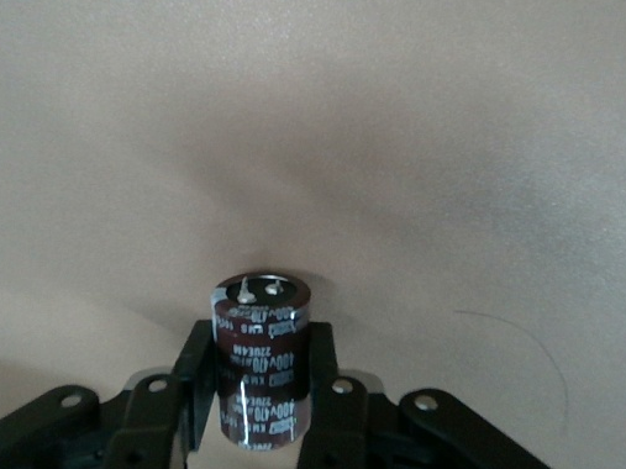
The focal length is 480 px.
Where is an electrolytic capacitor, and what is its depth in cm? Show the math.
Pixel: (259, 357)
Edge pixels: (261, 272), (261, 449)
Size in pixels = 449 - 272 = 177 px
Actual size ≈ 5.3 cm
Depth = focal length × actual size / size in pixels = 480 × 5.3 / 177 = 14.4 cm
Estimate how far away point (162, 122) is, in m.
0.157
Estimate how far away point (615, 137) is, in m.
0.153
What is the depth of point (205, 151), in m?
0.159
